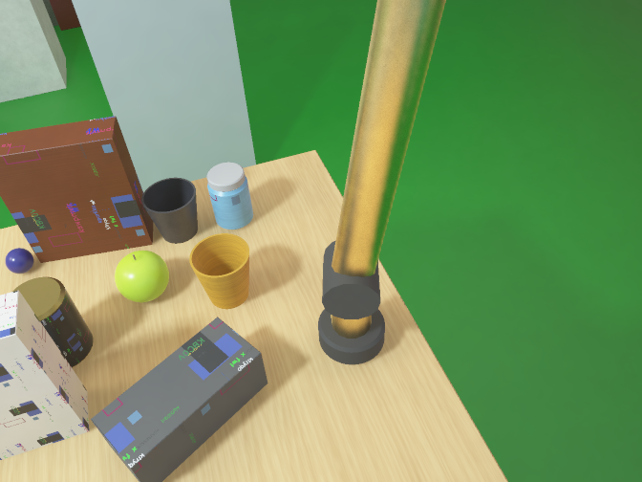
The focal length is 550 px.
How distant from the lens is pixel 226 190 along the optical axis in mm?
812

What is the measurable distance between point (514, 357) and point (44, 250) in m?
1.36

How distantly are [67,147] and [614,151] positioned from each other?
2.26 m

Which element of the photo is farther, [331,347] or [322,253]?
[322,253]

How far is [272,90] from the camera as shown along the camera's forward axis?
284.1cm

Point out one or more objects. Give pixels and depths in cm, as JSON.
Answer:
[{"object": "cup", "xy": [172, 199], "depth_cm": 87.1}]

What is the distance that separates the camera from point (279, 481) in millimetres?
593

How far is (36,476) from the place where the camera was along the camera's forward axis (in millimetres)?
604

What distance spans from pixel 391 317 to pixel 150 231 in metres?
0.40

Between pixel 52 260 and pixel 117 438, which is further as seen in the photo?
pixel 52 260

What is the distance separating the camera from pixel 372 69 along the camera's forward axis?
0.43 m

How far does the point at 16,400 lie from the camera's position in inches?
22.01

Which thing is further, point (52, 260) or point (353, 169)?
point (52, 260)

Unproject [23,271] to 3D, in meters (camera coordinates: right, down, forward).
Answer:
(-0.452, 0.046, 0.811)

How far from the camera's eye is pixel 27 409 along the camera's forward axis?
57.5 centimetres

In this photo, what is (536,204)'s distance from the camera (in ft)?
7.02

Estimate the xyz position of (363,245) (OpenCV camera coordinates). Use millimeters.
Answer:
(43, 4, 560)

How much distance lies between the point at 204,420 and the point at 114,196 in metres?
0.36
